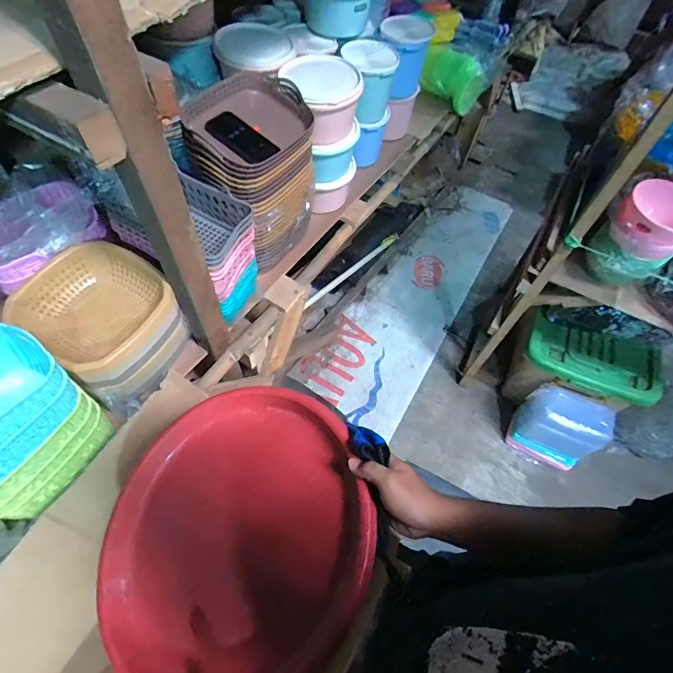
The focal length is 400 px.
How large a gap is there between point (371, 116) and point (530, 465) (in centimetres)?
124.9

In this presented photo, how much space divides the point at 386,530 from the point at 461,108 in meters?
1.457

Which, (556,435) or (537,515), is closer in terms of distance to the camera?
(537,515)

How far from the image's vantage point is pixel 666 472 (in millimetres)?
1386

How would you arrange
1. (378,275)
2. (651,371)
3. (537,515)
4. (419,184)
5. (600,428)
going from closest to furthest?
(537,515), (600,428), (651,371), (378,275), (419,184)

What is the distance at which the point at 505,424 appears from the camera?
144.5 cm

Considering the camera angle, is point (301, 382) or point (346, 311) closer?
point (301, 382)

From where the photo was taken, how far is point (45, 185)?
808 mm

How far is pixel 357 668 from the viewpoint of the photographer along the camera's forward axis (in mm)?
421

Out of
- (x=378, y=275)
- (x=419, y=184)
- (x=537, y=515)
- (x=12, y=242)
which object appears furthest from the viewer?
(x=419, y=184)

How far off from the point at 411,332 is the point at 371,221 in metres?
0.529

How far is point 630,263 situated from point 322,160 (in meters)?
0.750

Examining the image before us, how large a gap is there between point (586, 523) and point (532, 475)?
1.090 m

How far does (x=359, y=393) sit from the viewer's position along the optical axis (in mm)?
1528

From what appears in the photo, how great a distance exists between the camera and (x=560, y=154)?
2178 millimetres

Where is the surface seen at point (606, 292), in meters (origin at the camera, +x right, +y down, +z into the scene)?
(0.698, -0.115, 1.042)

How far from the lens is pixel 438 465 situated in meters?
1.413

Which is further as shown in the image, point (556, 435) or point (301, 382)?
point (301, 382)

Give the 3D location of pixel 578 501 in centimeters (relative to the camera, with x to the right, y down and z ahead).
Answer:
(80.0, 54.4, 133.2)

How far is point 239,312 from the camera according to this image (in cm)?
96.0

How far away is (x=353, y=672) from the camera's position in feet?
1.380

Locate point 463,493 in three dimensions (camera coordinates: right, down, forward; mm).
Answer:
(433, 538, 1378)

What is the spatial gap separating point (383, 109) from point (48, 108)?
89.6 centimetres
